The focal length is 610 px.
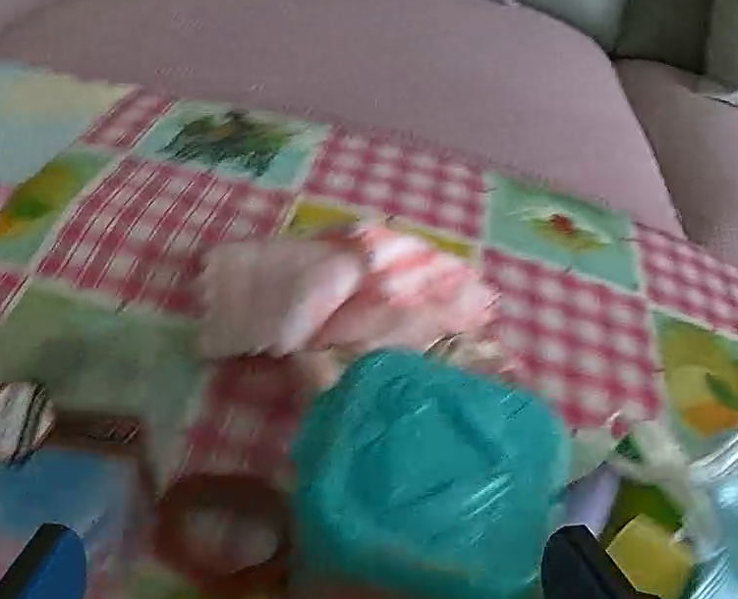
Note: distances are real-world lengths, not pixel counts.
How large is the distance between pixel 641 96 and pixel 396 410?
807mm

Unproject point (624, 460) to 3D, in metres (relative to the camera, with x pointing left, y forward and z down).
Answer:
(-0.105, 0.223, 0.062)

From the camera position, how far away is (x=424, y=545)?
159mm

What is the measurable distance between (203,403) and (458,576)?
0.533 feet

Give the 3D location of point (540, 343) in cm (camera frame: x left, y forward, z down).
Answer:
(-10.2, 34.6, 2.4)

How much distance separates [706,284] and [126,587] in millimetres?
446

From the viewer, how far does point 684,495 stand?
20.9 centimetres

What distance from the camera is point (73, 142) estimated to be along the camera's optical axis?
395 mm

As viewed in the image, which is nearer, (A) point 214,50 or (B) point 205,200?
(B) point 205,200

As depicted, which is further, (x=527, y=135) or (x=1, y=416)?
(x=527, y=135)

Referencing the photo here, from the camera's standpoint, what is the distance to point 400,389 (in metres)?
0.193

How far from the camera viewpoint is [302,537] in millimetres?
162

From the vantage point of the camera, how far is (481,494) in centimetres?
17.2

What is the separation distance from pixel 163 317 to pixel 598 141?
462mm

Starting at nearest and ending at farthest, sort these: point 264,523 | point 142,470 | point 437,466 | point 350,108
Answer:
point 437,466, point 142,470, point 264,523, point 350,108

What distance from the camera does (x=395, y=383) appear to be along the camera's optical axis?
0.194 meters

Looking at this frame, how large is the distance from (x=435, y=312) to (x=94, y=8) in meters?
0.580

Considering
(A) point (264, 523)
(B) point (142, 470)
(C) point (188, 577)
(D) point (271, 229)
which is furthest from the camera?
(D) point (271, 229)

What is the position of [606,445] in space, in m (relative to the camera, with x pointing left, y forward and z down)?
(-0.131, 0.305, 0.076)

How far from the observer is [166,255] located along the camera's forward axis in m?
0.333

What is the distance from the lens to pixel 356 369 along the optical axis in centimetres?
19.9

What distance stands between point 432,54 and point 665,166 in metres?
0.302
